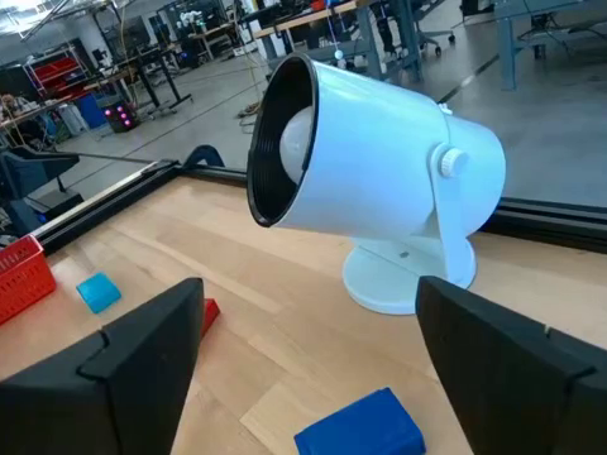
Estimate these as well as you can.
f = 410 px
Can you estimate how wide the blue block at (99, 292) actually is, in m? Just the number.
0.034
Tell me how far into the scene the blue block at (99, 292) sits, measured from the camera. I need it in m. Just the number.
0.461
